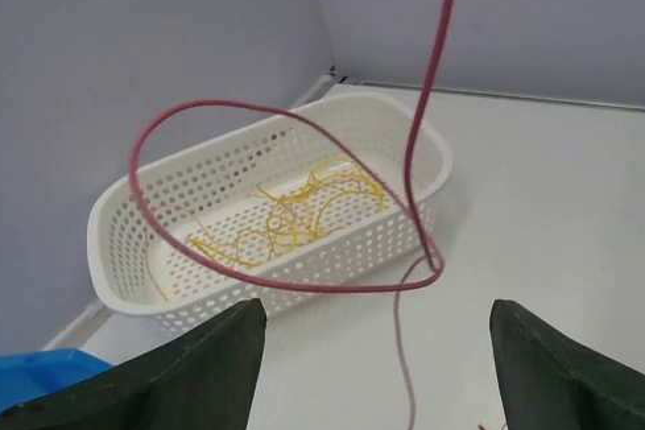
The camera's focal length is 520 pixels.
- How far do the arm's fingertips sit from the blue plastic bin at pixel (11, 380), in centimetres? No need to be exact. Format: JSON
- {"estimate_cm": 36}
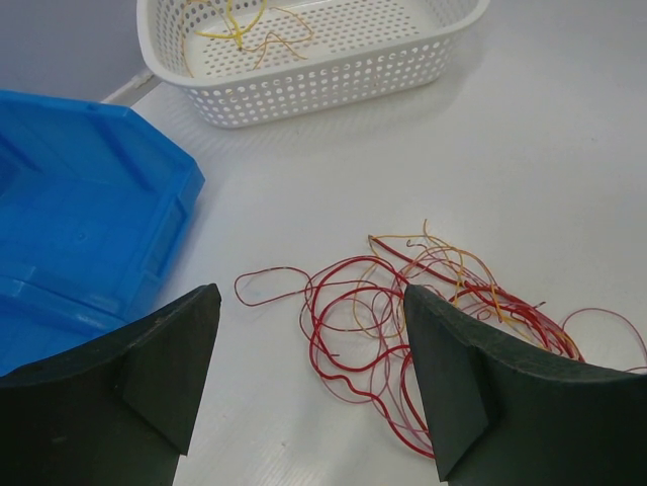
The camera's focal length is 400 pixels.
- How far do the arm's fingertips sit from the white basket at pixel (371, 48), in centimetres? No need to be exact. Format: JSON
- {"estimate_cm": 30}
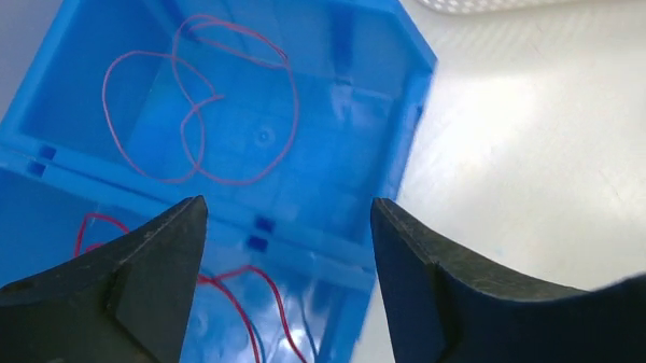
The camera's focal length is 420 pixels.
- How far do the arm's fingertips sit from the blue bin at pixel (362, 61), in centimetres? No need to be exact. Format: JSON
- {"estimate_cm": 18}
